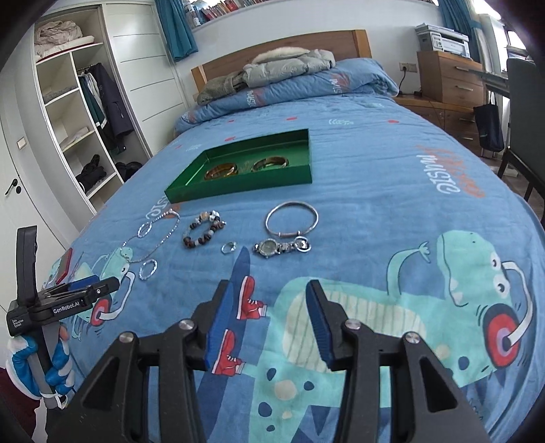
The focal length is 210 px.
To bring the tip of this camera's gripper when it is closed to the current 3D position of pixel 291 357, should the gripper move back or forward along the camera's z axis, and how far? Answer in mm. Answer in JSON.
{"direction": "forward", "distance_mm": 25}

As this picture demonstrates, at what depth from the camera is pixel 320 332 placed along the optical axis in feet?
0.271

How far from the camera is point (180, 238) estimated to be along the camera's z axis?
31.5cm

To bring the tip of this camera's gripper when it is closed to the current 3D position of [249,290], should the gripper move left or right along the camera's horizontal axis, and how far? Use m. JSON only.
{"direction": "left", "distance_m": 0.022}

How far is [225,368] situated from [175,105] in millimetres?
2132

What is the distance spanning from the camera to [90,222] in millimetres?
608

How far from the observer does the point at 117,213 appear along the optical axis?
51.7 centimetres

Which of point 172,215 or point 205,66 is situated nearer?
point 172,215

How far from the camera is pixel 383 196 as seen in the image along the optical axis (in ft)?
0.867

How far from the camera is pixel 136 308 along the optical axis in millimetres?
237

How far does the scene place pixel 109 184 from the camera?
125.1cm

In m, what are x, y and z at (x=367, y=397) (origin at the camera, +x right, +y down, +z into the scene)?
(0.028, 0.048, 0.040)

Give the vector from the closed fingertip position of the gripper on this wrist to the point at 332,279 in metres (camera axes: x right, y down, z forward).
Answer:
(0.061, 0.013, 0.068)

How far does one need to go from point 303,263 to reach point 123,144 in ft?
5.984

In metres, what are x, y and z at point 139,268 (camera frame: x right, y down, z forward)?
(-0.216, 0.064, 0.296)

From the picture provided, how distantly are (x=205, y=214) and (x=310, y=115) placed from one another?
25.03 inches

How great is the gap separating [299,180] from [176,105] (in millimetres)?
1930

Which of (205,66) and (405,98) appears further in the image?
(205,66)

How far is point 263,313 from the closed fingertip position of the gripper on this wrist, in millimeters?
77

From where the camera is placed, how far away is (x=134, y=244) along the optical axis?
0.353 meters

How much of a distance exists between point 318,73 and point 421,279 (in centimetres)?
134.3

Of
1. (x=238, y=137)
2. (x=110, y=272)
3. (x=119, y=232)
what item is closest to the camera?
(x=110, y=272)

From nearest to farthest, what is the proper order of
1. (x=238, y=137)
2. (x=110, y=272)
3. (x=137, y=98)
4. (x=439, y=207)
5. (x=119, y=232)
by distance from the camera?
(x=439, y=207) → (x=110, y=272) → (x=119, y=232) → (x=238, y=137) → (x=137, y=98)

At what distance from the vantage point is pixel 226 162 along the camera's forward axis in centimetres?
51.0

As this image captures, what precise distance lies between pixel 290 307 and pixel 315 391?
85 millimetres

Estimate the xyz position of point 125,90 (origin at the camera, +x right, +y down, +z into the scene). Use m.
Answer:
(-1.095, -1.054, 1.035)

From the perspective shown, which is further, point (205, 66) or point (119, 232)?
point (205, 66)
